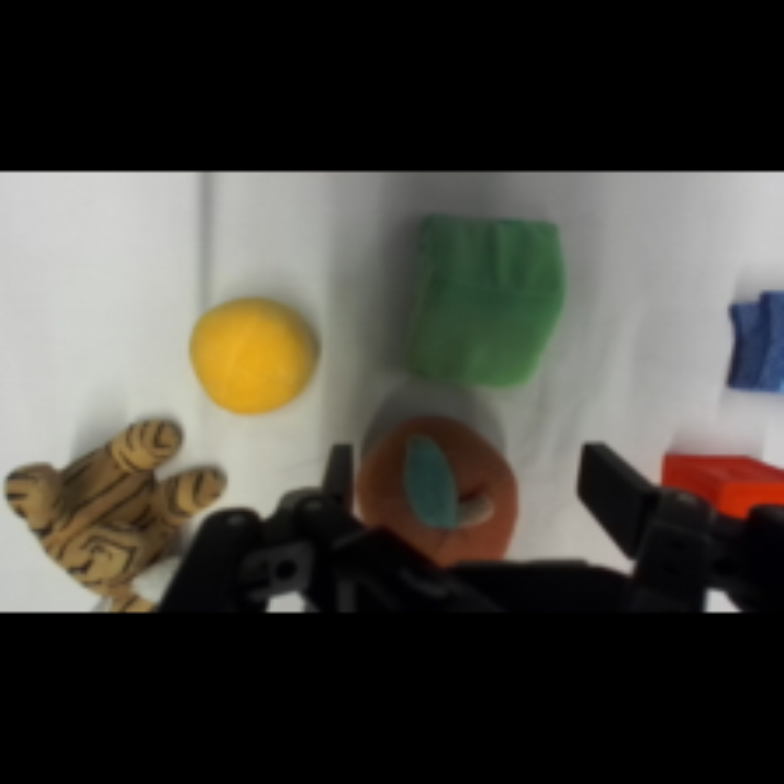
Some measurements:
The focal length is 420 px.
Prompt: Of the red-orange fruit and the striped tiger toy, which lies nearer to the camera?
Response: The red-orange fruit, by the look of it.

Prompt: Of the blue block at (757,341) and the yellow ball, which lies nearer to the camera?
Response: The yellow ball, by the look of it.

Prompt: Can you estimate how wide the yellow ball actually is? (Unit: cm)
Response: Around 6.5cm, I'd say.

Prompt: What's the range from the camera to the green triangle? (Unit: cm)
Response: Somewhere near 22.6cm.

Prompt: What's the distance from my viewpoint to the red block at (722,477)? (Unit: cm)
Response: Close to 23.9cm.

